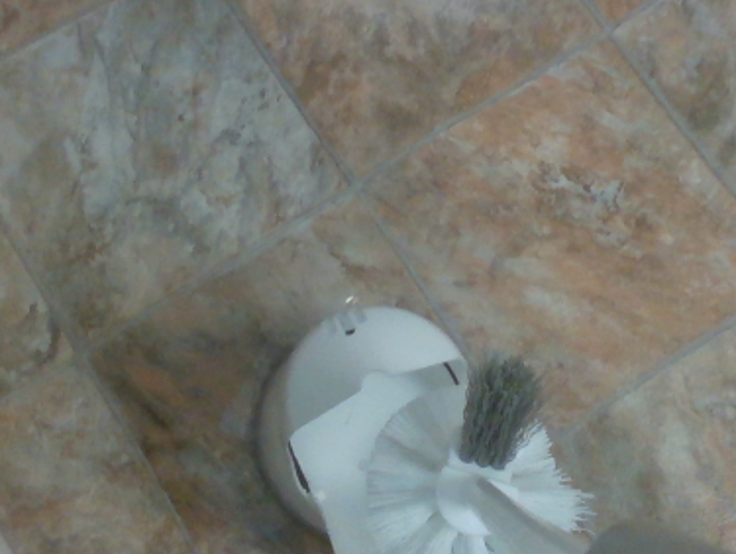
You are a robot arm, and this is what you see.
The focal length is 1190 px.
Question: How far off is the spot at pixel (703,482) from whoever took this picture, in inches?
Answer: 27.9 inches.

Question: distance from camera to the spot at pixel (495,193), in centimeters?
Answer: 75.1 centimeters.

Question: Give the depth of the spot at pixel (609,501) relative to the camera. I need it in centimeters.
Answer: 70.8 centimeters.

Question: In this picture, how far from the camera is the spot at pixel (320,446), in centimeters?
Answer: 61.5 centimeters.

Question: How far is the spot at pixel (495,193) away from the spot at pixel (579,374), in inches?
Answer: 4.9 inches.

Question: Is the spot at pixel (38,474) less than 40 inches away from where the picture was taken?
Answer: Yes.

